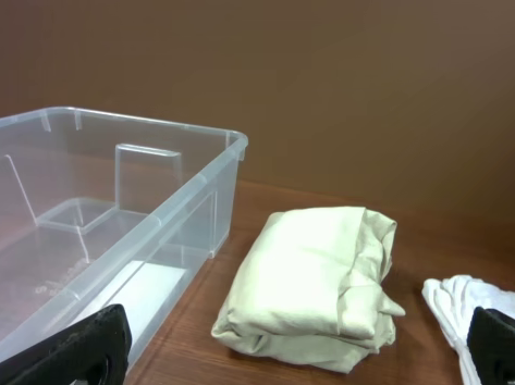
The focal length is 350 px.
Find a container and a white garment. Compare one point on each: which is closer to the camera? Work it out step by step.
Container: pixel (99, 188), depth ~ 50.4 cm
White garment: pixel (307, 310), depth ~ 27.9 cm
Comparison: 27.9 < 50.4
Closer to the camera: white garment
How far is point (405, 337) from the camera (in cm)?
35.1
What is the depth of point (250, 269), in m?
0.33
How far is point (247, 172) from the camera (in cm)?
64.9
